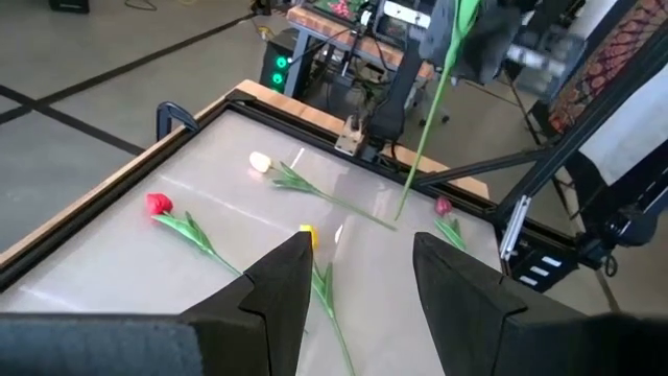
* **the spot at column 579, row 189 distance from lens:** 272.9 cm.
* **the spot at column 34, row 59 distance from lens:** 212.4 cm.
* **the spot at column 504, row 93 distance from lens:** 477.0 cm.
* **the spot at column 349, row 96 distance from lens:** 258.0 cm.
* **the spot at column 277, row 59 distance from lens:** 226.5 cm.
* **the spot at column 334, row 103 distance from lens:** 241.5 cm.
